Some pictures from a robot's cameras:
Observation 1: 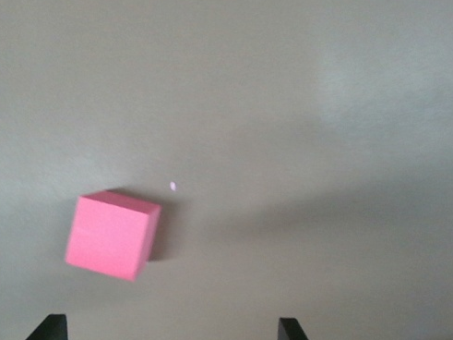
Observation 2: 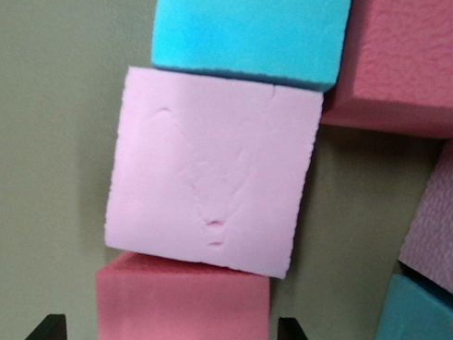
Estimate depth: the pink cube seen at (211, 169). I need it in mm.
116 mm.
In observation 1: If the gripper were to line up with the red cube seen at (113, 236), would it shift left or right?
Left.
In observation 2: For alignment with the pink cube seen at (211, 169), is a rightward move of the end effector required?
Yes.
